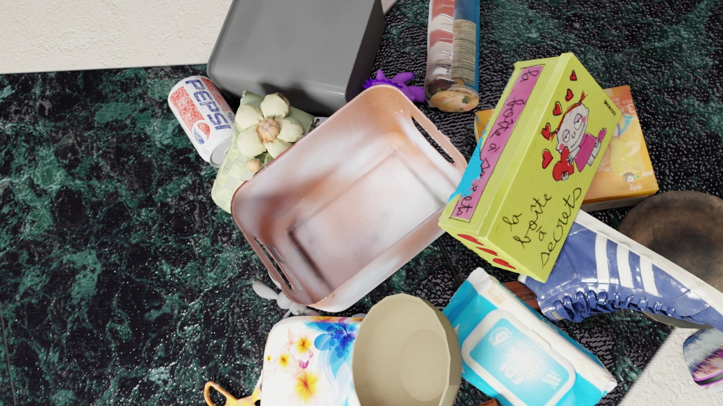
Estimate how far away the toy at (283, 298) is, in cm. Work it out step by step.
Edge pixels: (254, 280), (318, 316)
Actual size ≈ 10.1 cm
Size in the image = sqrt((318 - 254)^2 + (316 - 280)^2) = 73 px
Focal length ≈ 520 px
Distance = focal length * actual size / size in the image = 520 * 10.1 / 73 = 71.9 cm
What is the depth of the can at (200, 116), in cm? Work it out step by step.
Edge pixels: (174, 85), (223, 162)
Actual size ≈ 14.0 cm
Size in the image = sqrt((223 - 174)^2 + (162 - 85)^2) = 91 px
Distance = focal length * actual size / size in the image = 520 * 14.0 / 91 = 80.0 cm
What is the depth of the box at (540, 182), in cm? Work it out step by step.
Edge pixels: (582, 64), (485, 260)
Actual size ≈ 24.2 cm
Size in the image = sqrt((582 - 485)^2 + (260 - 64)^2) = 219 px
Distance = focal length * actual size / size in the image = 520 * 24.2 / 219 = 57.5 cm
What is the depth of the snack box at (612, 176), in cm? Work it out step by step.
Edge pixels: (475, 138), (636, 111)
Actual size ≈ 21.4 cm
Size in the image = sqrt((636 - 475)^2 + (138 - 111)^2) = 163 px
Distance = focal length * actual size / size in the image = 520 * 21.4 / 163 = 68.3 cm
